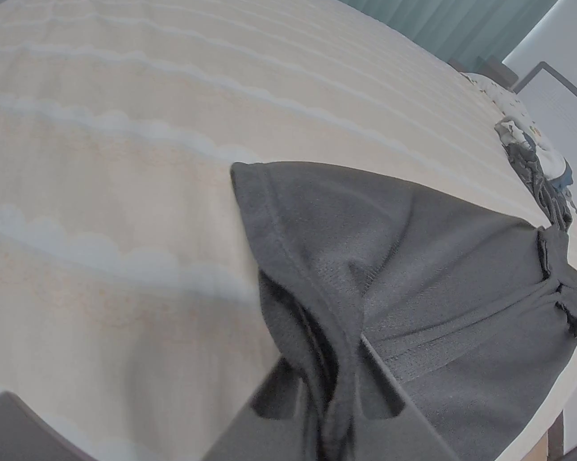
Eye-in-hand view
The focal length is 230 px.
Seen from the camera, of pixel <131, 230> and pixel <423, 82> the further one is pixel <423, 82>.
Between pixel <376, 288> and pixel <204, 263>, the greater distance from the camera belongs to pixel <376, 288>.
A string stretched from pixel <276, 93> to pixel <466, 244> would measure 8.4 in.
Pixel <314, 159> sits 6.1 in from the camera.
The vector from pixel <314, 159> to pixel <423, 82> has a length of 18.2 in.
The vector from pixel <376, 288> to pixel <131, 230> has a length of 5.0 in.
